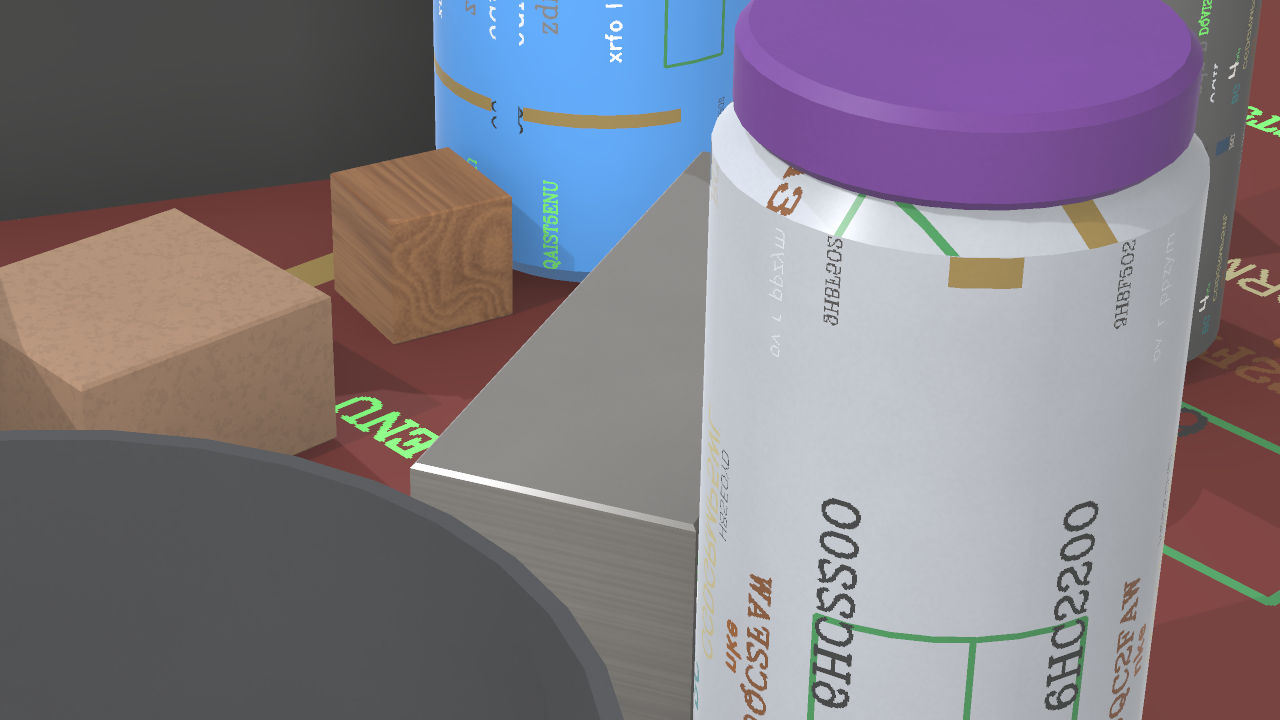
<question>Estimate the camera's range to the cube at 422,244.</question>
<answer>Close to 64.4 centimetres.</answer>
<question>nearer the camera? the box at 166,340 or the surface at 332,154</question>
<answer>the box at 166,340</answer>
<question>Report the depth value at the surface at 700,282.</question>
<answer>About 56.3 centimetres.</answer>
<question>What's the distance from my viewpoint to the surface at 60,438?</question>
<answer>That's 42.5 centimetres.</answer>
<question>How far away does the surface at 534,669 sit from the point where this was shot?</question>
<answer>Maybe 39.4 centimetres.</answer>
<question>please estimate depth for the surface at 1099,692</question>
<answer>44.6 centimetres, roughly.</answer>
<question>What is the depth value of the surface at 367,583?</question>
<answer>Approximately 42.1 centimetres.</answer>
